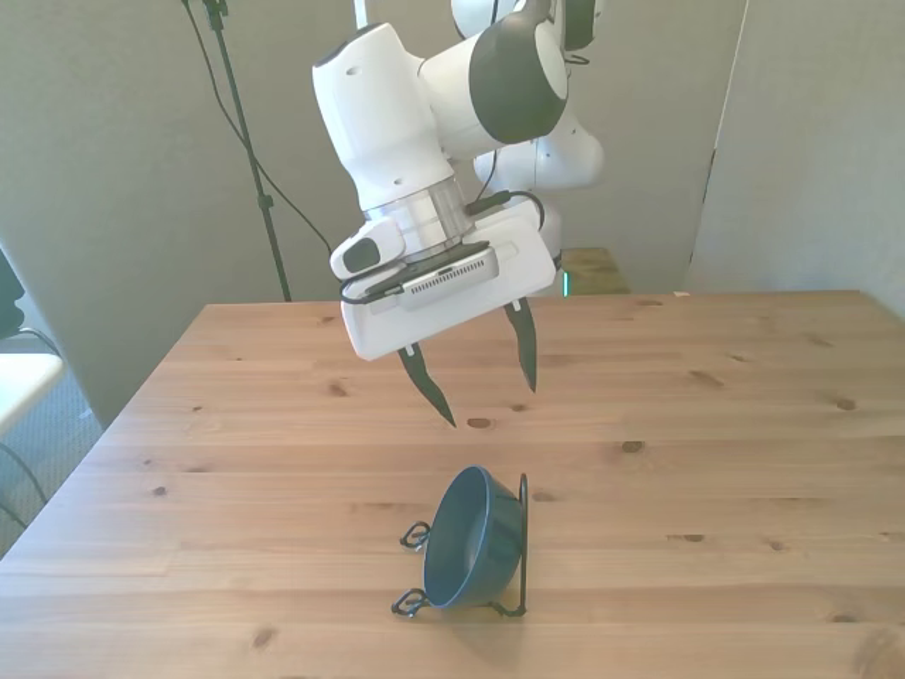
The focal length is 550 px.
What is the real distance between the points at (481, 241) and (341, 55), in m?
0.182
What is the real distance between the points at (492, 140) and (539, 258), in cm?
11.0
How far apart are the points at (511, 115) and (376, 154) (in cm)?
11.4
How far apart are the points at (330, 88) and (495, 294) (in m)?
0.217
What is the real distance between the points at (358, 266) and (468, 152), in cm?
14.8
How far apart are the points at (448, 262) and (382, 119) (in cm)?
13.1
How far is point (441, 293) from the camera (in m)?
0.499
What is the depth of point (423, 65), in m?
0.493
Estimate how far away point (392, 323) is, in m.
0.500
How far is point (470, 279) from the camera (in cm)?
49.8
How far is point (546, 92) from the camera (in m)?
0.444
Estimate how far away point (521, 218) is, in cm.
48.9
